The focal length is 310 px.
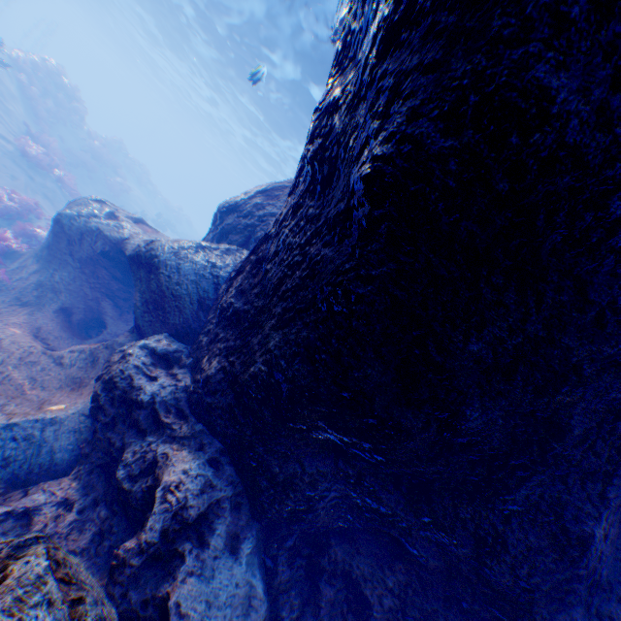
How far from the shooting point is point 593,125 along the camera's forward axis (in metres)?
1.15

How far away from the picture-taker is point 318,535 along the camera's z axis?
3.43m

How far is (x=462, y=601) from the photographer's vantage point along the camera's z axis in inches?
106

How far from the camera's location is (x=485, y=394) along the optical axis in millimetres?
1867

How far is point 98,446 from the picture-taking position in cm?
338

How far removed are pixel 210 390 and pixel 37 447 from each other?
2125 millimetres

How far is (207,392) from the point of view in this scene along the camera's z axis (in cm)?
316

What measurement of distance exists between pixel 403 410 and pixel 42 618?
1.88 m

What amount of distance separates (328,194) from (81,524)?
3.78m

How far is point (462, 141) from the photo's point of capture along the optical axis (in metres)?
1.30

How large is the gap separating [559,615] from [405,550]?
3.78 ft

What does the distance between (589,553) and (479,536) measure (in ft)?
2.22

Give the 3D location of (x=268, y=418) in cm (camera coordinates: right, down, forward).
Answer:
(-38, 97, 278)

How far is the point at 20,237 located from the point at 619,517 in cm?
1446

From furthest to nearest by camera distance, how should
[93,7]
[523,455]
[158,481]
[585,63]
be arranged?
[93,7]
[158,481]
[523,455]
[585,63]

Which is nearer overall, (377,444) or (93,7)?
(377,444)

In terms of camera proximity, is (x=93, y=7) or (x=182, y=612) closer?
(x=182, y=612)

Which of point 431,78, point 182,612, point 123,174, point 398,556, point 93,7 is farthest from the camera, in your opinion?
point 93,7

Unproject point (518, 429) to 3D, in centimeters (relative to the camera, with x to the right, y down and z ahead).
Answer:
(129, 74, 193)

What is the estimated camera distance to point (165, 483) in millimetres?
2775

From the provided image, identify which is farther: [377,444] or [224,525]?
[224,525]

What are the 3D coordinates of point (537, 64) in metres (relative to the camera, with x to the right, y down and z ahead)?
(0.80, -0.86, 1.09)

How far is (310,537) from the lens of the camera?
11.3ft
